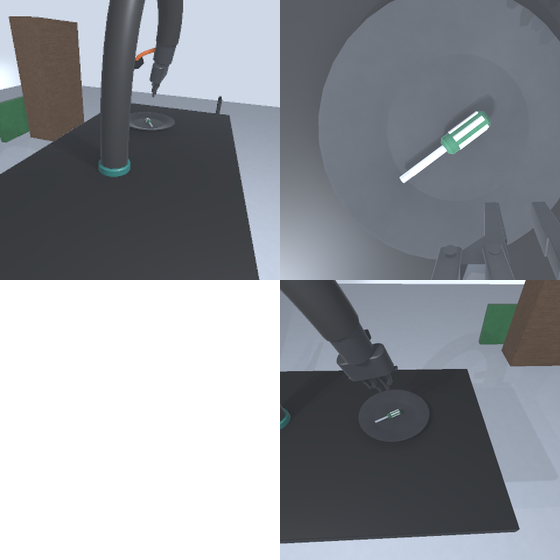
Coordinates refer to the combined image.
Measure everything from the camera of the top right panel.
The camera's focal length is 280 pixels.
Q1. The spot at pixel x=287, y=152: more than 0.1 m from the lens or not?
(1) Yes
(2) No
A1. (1)

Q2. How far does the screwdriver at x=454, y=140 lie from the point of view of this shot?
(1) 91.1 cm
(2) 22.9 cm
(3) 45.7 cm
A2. (2)

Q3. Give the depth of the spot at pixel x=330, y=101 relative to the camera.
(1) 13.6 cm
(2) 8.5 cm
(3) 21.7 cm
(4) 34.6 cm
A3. (3)

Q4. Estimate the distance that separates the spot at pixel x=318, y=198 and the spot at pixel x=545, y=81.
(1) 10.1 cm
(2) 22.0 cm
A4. (2)

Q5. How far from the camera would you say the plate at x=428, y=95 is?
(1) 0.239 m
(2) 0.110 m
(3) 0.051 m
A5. (1)

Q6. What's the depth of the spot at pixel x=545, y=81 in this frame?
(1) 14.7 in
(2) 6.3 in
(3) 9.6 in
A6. (3)

